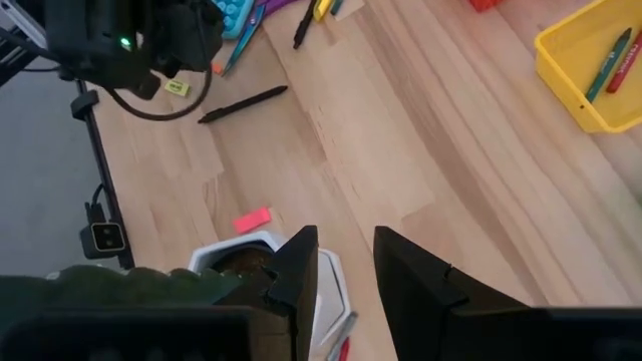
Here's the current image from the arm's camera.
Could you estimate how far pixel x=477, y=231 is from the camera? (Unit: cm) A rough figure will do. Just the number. 35
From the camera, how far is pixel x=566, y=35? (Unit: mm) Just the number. 318
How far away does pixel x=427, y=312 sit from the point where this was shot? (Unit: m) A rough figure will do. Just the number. 0.07
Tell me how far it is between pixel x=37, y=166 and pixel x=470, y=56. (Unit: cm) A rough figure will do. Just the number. 73
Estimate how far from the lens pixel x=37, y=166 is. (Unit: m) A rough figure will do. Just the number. 0.59
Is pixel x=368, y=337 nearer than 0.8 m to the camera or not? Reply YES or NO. YES
